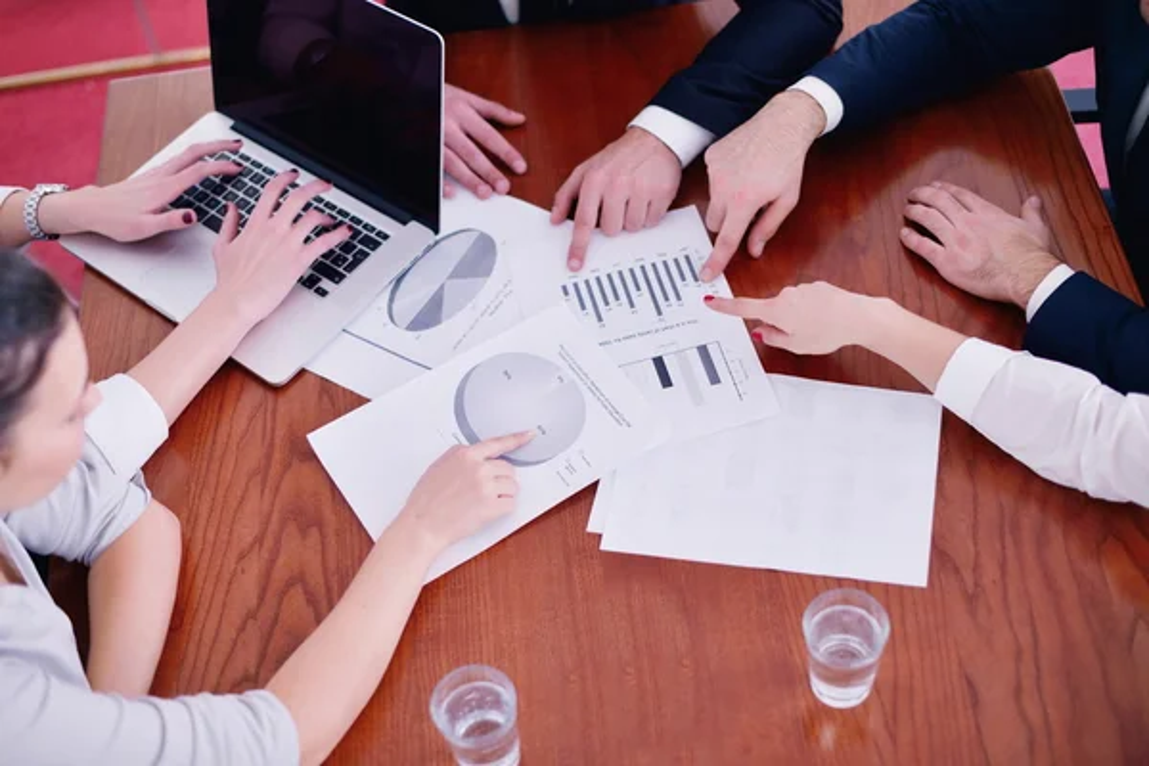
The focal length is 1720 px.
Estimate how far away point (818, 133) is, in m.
1.687
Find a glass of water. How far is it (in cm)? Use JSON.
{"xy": [845, 644], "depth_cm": 133.8}
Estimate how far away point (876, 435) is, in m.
1.465
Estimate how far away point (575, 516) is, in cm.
143.5
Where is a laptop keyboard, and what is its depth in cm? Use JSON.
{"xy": [249, 196], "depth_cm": 171.3}
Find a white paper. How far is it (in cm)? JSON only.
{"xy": [493, 406], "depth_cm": 150.7}
